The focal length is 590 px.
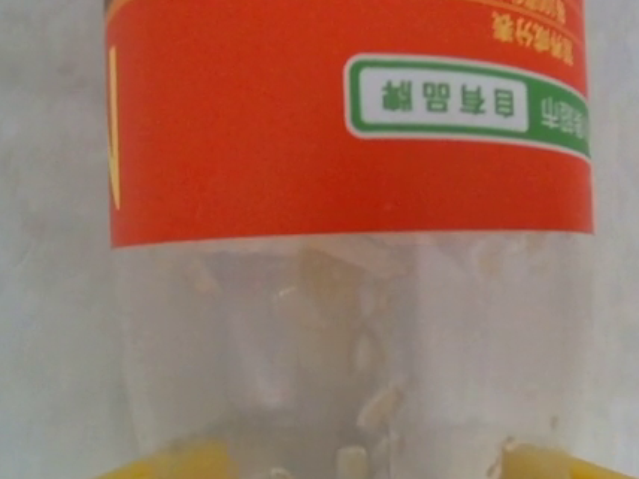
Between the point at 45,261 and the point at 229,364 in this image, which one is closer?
the point at 229,364

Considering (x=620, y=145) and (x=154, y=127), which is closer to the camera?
(x=154, y=127)

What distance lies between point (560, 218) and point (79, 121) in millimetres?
86

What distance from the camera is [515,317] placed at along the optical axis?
6.3cm

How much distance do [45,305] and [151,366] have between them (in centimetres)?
5.1

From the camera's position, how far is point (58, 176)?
0.361ft

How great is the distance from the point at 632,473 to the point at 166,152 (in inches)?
4.63

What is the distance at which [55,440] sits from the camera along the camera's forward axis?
10.9cm

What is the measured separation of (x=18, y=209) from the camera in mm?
109

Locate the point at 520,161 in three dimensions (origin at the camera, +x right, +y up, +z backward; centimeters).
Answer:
(2.2, 0.9, -6.3)

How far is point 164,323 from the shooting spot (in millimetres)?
66

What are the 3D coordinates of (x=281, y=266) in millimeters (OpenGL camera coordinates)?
(-4, -3, -59)

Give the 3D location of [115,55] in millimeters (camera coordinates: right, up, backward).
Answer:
(-25, 22, -74)

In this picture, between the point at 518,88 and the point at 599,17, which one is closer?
the point at 518,88

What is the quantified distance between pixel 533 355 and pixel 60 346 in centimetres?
8.5

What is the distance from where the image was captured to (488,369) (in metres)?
0.061

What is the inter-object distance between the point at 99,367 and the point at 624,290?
0.108m

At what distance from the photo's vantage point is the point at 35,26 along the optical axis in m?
0.110

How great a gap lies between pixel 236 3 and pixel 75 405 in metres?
0.081

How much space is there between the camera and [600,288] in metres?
0.121

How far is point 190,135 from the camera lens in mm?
64
